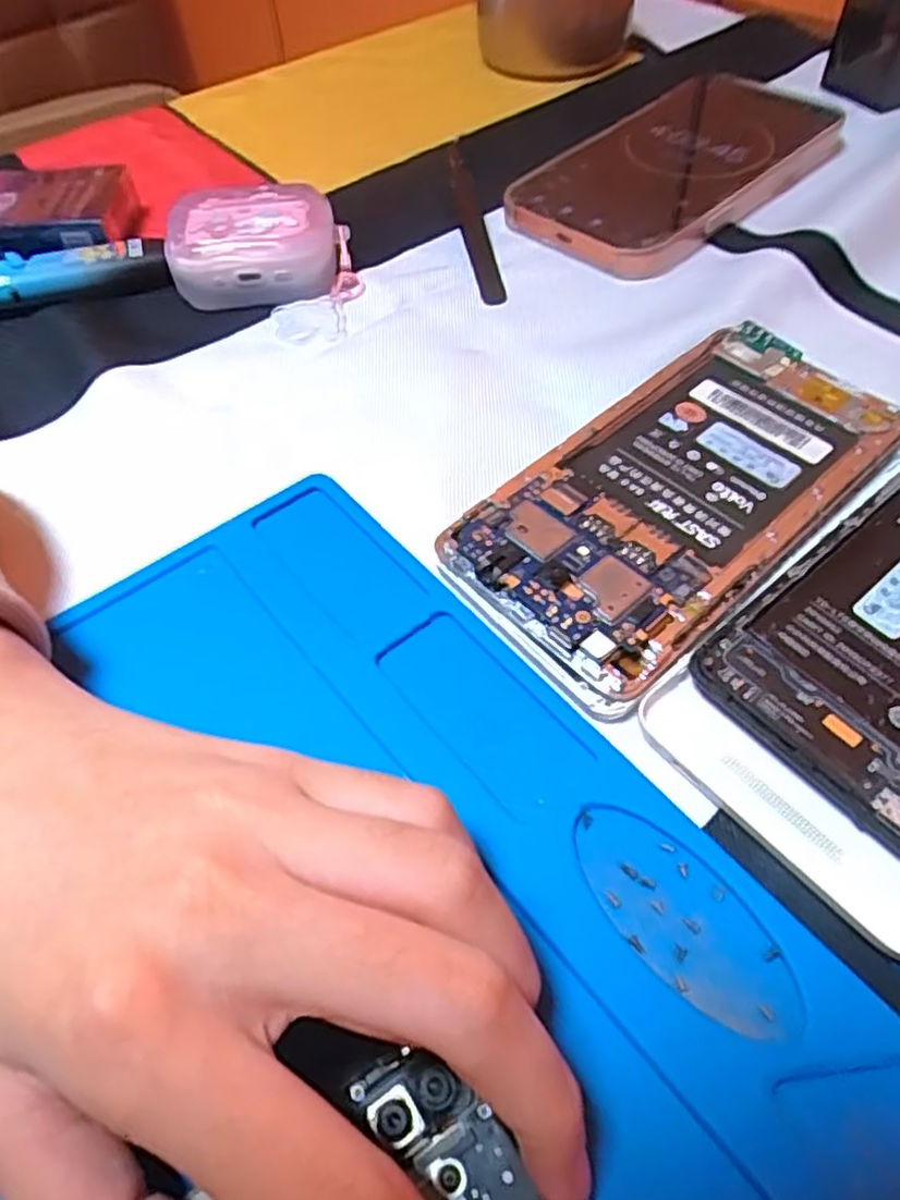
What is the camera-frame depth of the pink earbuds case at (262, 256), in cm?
30.6
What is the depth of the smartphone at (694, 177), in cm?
34.3
